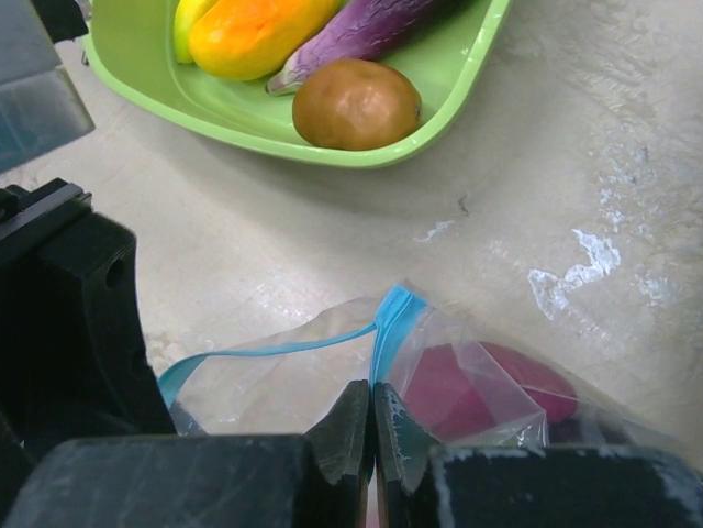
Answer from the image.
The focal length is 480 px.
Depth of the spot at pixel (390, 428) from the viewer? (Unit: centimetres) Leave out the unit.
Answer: 9.6
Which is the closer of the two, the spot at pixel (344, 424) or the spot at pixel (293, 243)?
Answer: spot at pixel (344, 424)
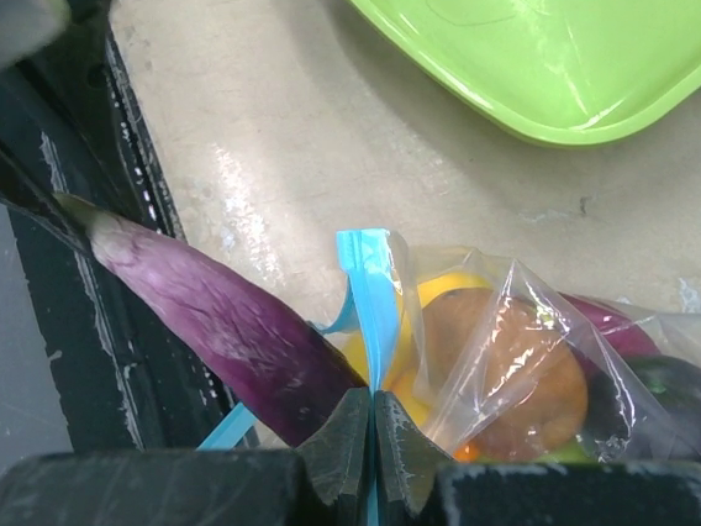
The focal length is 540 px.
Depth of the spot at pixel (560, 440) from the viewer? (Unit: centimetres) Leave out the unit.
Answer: 20.2
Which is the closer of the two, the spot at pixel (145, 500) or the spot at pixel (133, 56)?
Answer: spot at pixel (145, 500)
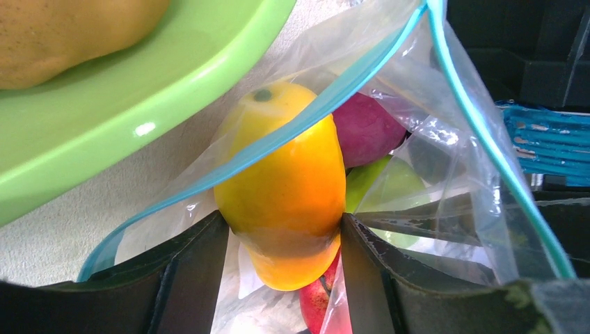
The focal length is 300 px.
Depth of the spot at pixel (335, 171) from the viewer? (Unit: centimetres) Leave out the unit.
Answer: 12.2
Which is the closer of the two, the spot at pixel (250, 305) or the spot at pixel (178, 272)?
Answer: spot at pixel (178, 272)
